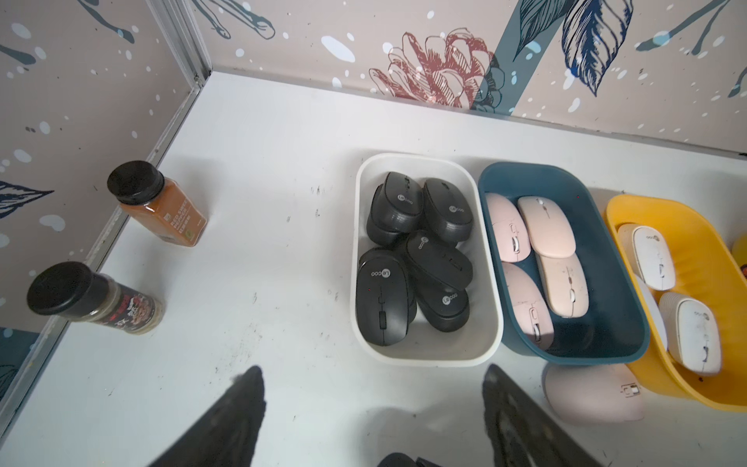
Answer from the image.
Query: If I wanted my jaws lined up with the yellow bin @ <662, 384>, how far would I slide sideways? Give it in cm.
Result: 32.2 centimetres to the right
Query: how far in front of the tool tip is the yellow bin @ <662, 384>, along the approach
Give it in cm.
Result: about 12.2 centimetres
